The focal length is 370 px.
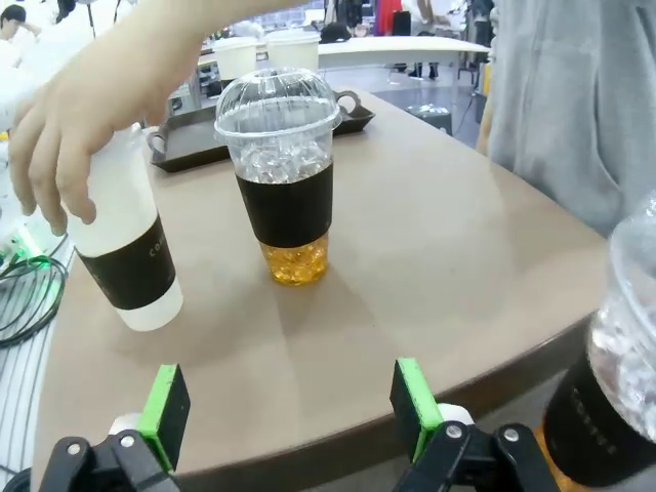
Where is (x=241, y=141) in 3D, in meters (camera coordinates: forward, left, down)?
(0.228, 0.056, -0.073)

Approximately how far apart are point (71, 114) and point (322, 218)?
19.6cm

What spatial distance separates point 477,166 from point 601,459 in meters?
0.455

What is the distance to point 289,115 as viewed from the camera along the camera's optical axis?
0.230 m

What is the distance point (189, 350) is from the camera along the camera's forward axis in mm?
274

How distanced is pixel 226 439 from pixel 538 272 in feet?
0.988

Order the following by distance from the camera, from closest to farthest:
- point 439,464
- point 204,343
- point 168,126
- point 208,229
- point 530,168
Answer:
point 439,464
point 204,343
point 208,229
point 530,168
point 168,126

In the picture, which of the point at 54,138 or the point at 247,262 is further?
the point at 247,262

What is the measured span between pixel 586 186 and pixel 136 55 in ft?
1.592

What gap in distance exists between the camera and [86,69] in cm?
15.9

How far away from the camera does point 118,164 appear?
207 millimetres

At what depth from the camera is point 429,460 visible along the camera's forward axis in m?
0.076

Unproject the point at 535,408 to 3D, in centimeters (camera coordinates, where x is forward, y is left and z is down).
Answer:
(20.6, -13.8, 10.2)

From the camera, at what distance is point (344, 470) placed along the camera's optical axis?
187 mm

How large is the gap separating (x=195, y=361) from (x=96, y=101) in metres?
0.196

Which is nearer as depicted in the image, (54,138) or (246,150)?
(54,138)

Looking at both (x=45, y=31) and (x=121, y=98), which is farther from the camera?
(x=45, y=31)

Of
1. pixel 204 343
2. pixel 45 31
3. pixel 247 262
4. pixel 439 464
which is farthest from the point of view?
pixel 45 31

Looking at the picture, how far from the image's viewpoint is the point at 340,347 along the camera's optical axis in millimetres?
270

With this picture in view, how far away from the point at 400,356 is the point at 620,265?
0.603 ft

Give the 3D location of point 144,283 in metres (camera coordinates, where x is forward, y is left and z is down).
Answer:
(0.263, 0.143, 0.022)

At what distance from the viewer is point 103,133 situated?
0.174 m

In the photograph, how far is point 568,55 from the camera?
0.334 metres
